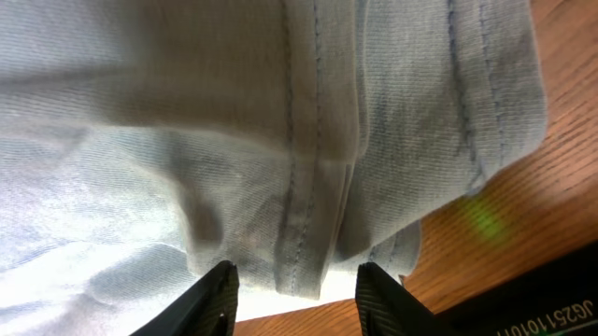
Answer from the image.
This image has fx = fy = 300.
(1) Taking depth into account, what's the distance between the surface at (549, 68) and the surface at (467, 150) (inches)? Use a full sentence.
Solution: The real-world distance between the surface at (549, 68) and the surface at (467, 150) is approximately 1.3 inches.
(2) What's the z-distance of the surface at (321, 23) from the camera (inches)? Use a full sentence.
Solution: In this image, the depth of the surface at (321, 23) is roughly 2.6 inches.
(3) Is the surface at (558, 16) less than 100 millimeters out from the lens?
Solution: Yes
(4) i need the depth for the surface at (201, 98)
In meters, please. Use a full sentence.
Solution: From the lens, the surface at (201, 98) is about 0.072 meters away.
